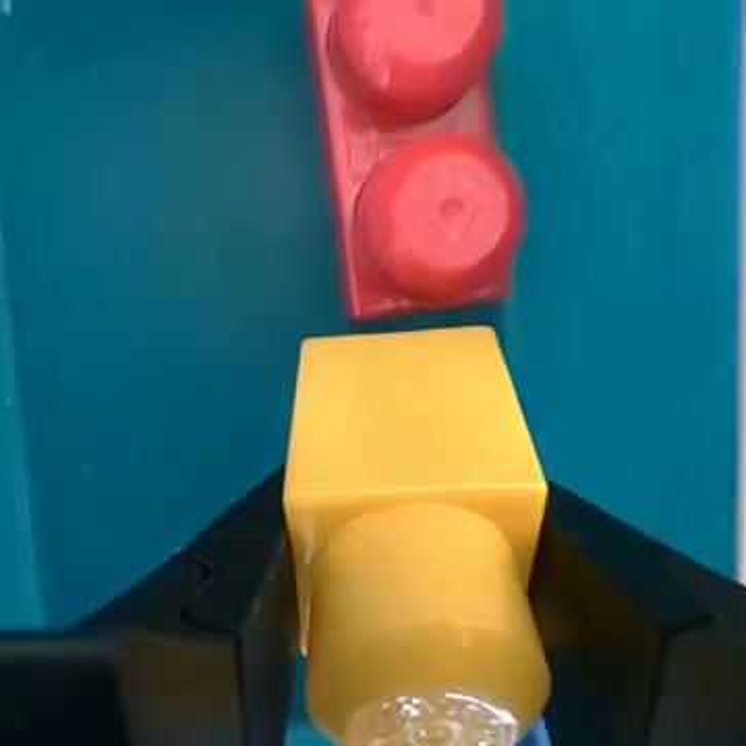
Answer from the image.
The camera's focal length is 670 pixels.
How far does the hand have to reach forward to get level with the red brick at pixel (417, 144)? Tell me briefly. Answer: Approx. 19 mm.
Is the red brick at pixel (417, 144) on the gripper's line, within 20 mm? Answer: no
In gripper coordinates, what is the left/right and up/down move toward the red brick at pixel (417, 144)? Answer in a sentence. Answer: Go 3 mm to the right and 53 mm up.
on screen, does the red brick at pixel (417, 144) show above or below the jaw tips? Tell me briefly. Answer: In the image, the red brick at pixel (417, 144) is above the jaw tips.
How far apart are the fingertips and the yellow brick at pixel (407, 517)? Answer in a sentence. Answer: I estimate 34 mm.
